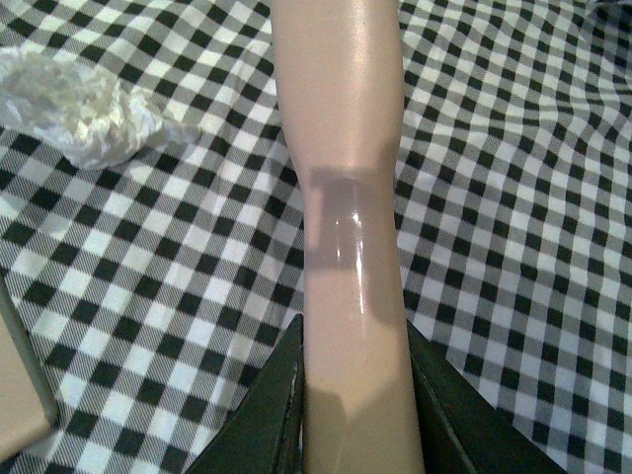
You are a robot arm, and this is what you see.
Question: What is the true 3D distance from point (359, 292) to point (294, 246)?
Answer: 11.2cm

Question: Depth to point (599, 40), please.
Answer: 28.9cm

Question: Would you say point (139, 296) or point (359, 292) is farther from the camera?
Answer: point (139, 296)

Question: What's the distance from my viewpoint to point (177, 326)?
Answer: 17.0cm

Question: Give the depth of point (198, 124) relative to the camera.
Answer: 20.0cm

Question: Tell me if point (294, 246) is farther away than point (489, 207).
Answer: nope

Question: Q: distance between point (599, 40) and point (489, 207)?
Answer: 18.4cm

